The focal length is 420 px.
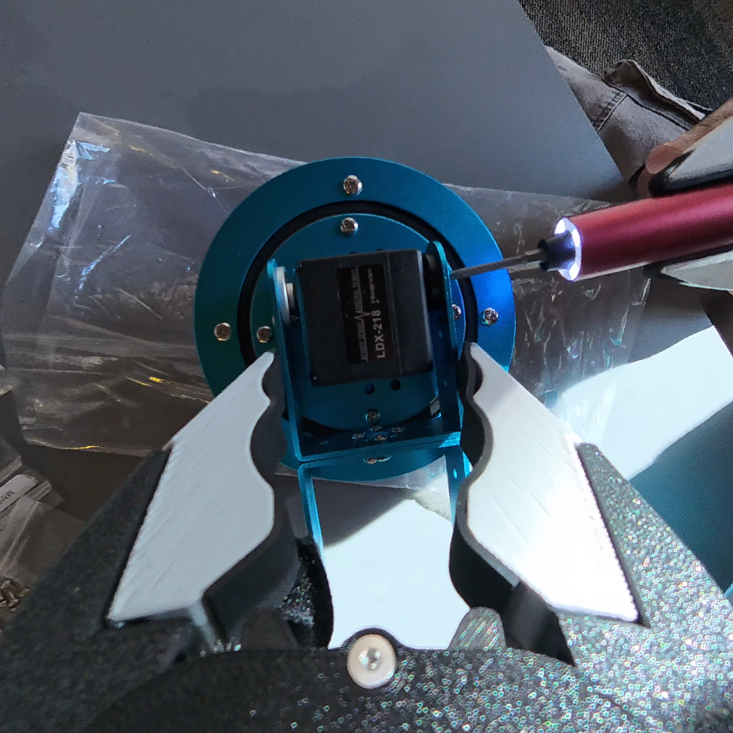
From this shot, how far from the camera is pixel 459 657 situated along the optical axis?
49 mm

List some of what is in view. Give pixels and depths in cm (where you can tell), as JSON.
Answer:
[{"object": "screwdriver", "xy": [715, 214], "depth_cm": 12.4}, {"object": "blue U-shaped bracket", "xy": [450, 376], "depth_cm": 13.4}, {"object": "clear plastic bag", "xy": [110, 295]}, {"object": "black servo", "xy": [364, 317], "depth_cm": 13.1}]

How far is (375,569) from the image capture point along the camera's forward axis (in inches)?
9.20

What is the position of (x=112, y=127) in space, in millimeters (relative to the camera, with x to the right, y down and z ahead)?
(-127, -118, 222)

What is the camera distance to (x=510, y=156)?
0.239 meters

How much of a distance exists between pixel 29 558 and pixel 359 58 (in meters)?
0.313

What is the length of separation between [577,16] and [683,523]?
1.209 m

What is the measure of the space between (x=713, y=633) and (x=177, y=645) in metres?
0.074

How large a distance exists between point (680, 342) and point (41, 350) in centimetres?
35.5

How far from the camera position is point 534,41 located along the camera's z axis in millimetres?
239

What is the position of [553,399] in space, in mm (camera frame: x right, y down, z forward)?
(110, 21, 241)

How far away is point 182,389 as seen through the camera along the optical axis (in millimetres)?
225

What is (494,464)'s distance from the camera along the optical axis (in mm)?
85

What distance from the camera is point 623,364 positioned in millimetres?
245

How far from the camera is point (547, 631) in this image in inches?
2.36
